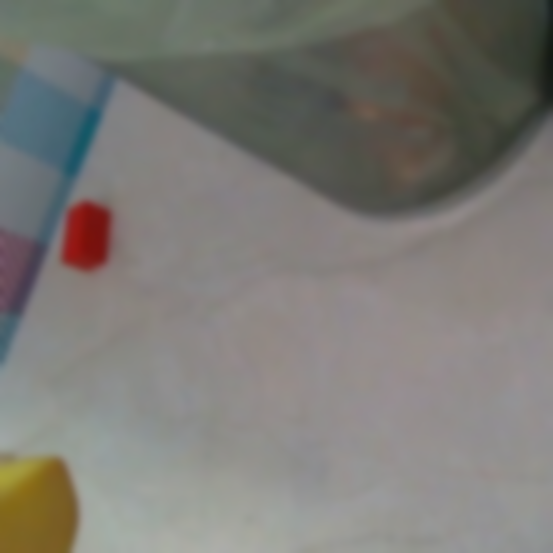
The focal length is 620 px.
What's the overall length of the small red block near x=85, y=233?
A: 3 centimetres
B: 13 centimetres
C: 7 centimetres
C: 7 centimetres
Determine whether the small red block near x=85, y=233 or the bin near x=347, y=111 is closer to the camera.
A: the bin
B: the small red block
A: the bin
